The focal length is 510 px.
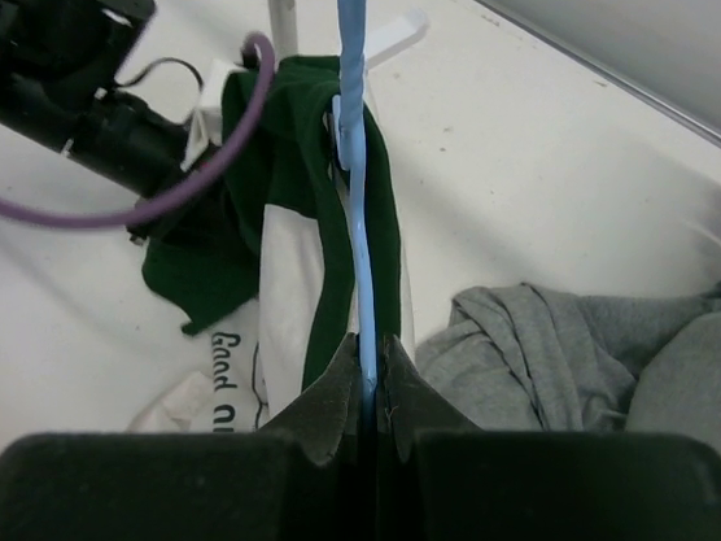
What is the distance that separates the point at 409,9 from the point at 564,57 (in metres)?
0.19

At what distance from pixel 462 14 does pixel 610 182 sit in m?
0.27

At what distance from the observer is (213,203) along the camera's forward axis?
359 millimetres

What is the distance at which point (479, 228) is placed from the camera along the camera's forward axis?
0.50m

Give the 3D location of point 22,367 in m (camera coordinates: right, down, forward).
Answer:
(-0.287, 0.083, 0.437)

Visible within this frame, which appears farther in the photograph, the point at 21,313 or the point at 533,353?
the point at 21,313

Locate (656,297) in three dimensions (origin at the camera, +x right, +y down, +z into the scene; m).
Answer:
(0.282, 0.026, 0.475)

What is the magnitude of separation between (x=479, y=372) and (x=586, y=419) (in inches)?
3.61

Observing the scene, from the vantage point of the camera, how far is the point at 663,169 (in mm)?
529

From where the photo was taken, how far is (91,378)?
1.427 ft

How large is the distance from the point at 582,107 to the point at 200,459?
24.30 inches

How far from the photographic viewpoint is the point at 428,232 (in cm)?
49.6

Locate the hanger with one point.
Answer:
(359,196)

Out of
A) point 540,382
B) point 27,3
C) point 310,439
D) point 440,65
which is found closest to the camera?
point 310,439

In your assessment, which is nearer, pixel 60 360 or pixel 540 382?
pixel 540 382

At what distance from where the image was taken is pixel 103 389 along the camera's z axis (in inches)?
16.97

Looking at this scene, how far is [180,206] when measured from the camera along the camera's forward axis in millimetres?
343

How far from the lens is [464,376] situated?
0.42 metres
